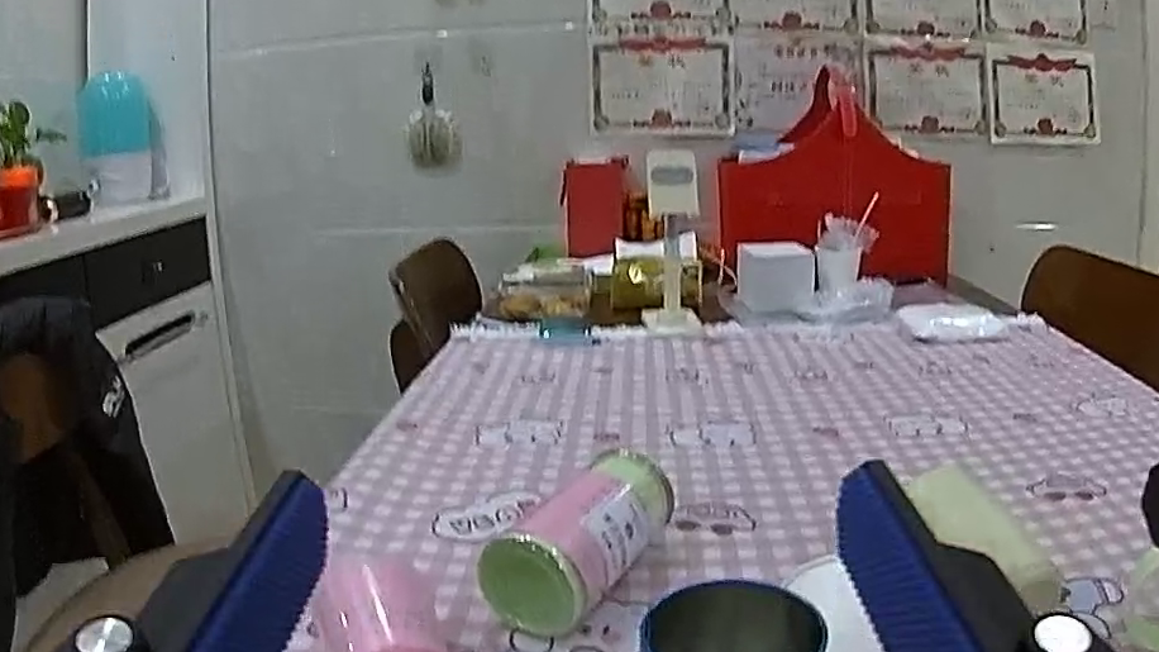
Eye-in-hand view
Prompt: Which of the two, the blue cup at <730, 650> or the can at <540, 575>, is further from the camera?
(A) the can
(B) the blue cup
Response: A

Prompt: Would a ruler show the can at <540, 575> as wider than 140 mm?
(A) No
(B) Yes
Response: A

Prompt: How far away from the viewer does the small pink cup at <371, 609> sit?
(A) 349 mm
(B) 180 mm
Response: A

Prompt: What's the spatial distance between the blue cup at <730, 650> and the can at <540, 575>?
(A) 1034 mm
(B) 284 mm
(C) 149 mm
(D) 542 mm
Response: C

